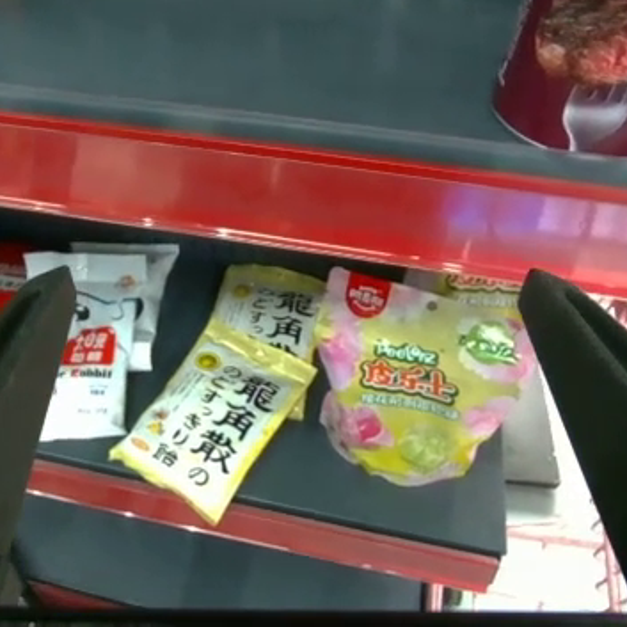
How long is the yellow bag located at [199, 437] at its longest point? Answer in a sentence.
The real-world length of the yellow bag located at [199, 437] comes to approximately 18.5 centimetres.
